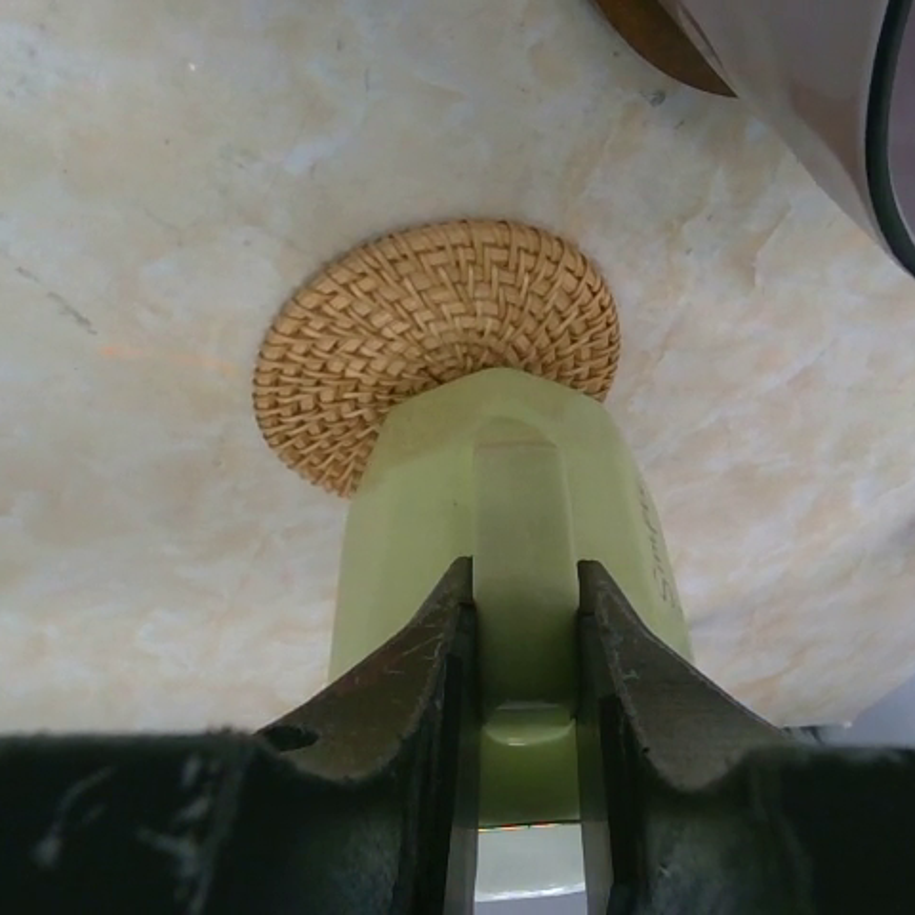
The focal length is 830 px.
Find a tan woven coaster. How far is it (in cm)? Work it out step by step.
Location: (456, 300)
Opposite edges: (254, 407), (599, 278)
Apparent span = √((599 − 254)² + (407 − 278)²) = 368 px
True span ≈ 9.5 cm
Depth = focal length × true span / apparent span = 830 × 9.5 / 368 = 21.4 cm
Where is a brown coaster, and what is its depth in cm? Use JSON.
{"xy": [664, 56], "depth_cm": 16.9}
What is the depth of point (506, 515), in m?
0.13
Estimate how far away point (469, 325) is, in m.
0.21
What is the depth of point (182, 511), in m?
0.23
